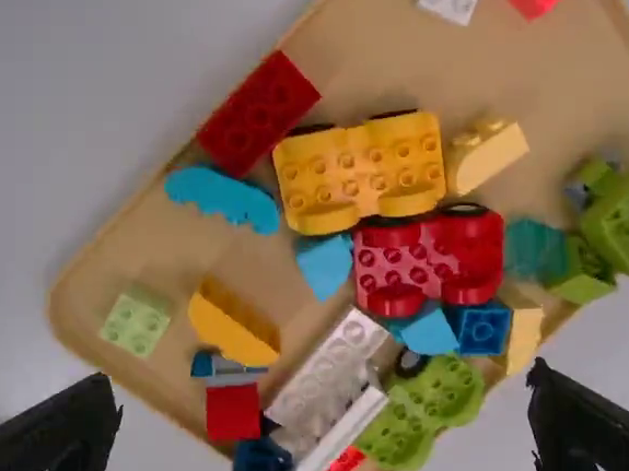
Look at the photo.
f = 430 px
Q: What's the distance from my viewpoint to the orange-yellow curved brick @ 231,326? Report lengths in centimeters. Roughly is fine. Return JSON.
A: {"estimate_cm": 25}
Q: Estimate the camera's range to the pale yellow brick @ 488,157. Report lengths in centimeters. Roughly is fine. Return JSON.
A: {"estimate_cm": 24}
Q: How far off is the orange-yellow curved brick @ 231,326 from the pale yellow brick @ 488,157? Report lengths in centimeters. Roughly is fine. Return JSON.
A: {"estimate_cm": 18}
Q: Give the 3D distance separating point 60,142 and point 231,313. Report lengths in centimeters. Roughly is fine. Return JSON.
A: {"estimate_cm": 14}
